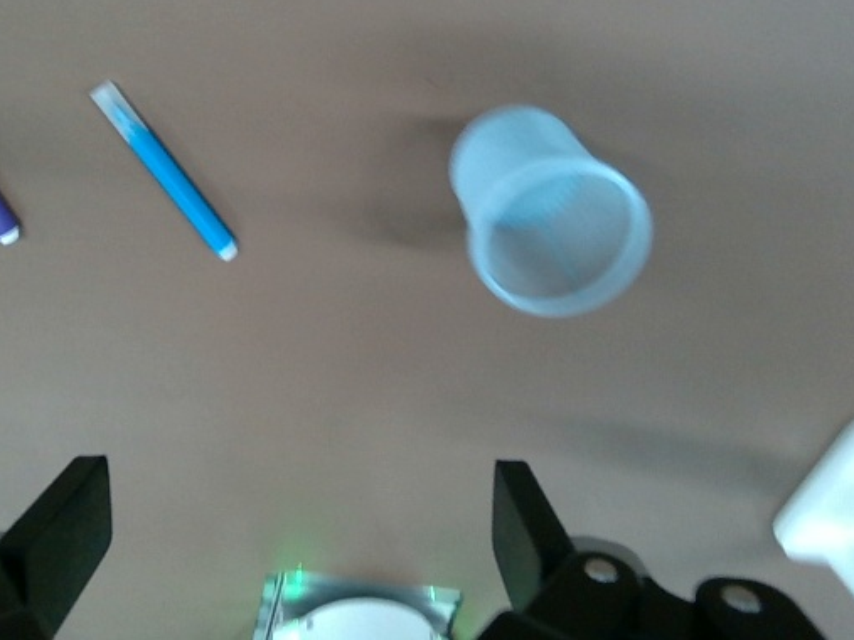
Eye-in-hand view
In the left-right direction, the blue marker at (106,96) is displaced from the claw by 13.6 cm left.
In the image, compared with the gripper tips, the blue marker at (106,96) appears higher.
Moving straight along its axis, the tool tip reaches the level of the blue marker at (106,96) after 24.7 cm.
